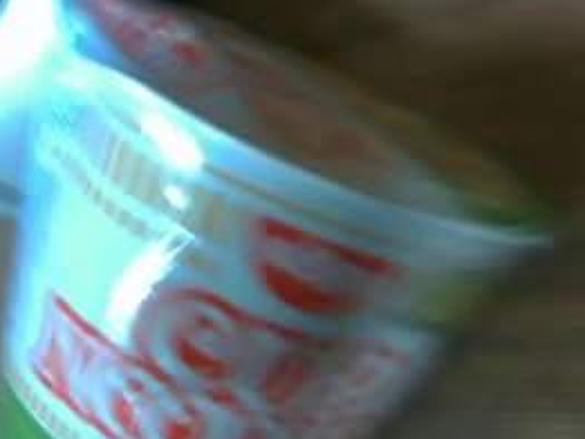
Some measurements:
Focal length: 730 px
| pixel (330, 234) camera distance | 4 inches. |
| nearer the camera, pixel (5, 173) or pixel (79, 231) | Pixel (79, 231). |
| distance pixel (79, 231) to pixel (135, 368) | 1 inch. |
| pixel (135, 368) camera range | 4 inches. |
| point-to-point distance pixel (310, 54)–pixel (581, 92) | 3 inches. |
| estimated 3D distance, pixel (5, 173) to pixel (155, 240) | 4 inches. |
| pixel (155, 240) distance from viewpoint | 4 inches. |
